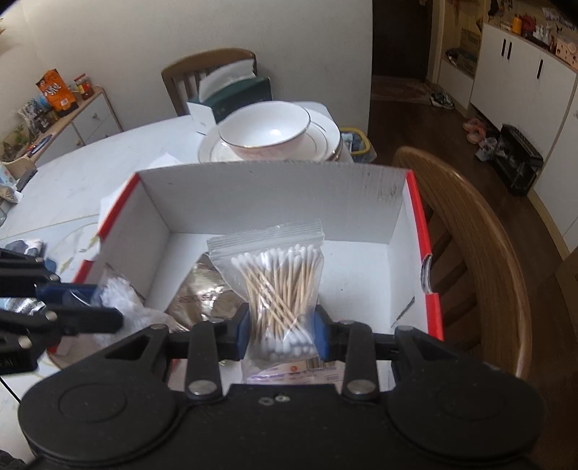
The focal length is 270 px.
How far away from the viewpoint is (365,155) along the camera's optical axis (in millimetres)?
1174

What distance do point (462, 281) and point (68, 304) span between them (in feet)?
1.521

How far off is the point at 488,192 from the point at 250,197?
1697 millimetres

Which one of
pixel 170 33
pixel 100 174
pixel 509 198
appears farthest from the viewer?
pixel 509 198

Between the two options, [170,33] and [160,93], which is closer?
[170,33]

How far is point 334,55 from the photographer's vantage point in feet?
3.074

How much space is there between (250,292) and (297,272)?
3.0 centimetres

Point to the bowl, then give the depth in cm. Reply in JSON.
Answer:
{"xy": [265, 130], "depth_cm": 34.5}

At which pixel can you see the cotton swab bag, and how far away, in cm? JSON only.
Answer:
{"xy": [279, 278], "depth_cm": 15.7}

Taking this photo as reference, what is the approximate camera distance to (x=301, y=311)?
14.8 cm

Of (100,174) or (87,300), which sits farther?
(100,174)

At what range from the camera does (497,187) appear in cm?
131.6

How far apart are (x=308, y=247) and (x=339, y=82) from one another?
1184mm

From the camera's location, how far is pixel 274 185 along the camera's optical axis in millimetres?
251

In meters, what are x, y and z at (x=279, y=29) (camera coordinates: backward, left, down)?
(-0.840, 0.015, -0.898)

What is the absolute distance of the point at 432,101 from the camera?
1.913 meters

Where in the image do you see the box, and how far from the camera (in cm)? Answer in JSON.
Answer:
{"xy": [271, 195], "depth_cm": 26.0}

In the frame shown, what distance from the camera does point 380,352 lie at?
0.087m

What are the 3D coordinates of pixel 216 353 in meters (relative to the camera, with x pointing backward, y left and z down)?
(-0.075, 0.020, 0.032)

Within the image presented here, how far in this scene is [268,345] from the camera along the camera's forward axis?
0.453 feet
